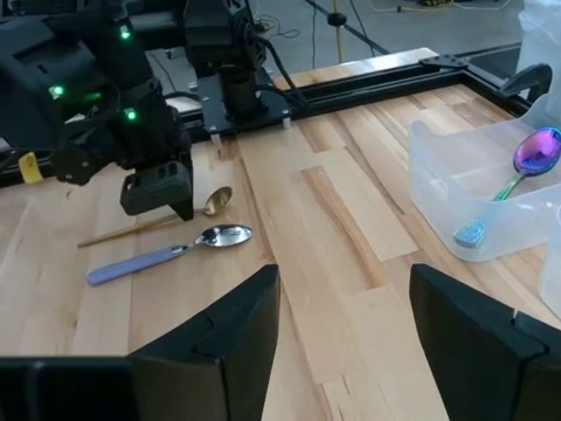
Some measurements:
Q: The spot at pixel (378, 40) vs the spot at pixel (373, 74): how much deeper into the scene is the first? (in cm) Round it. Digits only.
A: 257
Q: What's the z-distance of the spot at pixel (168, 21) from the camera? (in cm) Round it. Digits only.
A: 89
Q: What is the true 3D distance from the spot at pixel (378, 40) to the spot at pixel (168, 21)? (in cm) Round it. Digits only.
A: 276
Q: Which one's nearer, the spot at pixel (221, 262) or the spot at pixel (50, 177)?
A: spot at pixel (221, 262)
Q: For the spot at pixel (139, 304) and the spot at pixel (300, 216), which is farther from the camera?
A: spot at pixel (300, 216)
